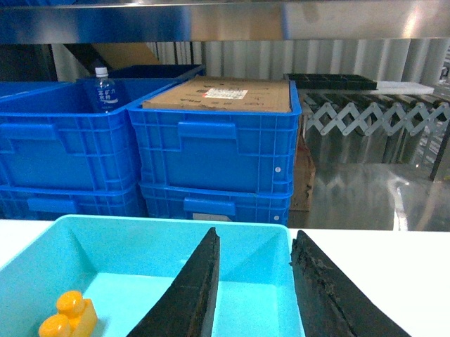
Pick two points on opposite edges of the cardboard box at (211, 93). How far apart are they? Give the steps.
Actual size ≈ 28.2 cm
Opposite edges: (165, 92), (289, 96)
Size in the image = √((289 − 165)² + (96 − 92)²) = 124 px
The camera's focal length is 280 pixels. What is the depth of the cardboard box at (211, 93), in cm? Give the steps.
Depth = focal length × actual size ÷ size in the image = 280 × 28.2 ÷ 124 = 63.7 cm
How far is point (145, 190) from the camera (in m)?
0.589
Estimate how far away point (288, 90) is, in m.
0.697
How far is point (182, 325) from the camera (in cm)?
6.1
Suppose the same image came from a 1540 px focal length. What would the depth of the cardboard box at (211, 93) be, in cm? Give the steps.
Depth = focal length × actual size ÷ size in the image = 1540 × 28.2 ÷ 124 = 350.2 cm
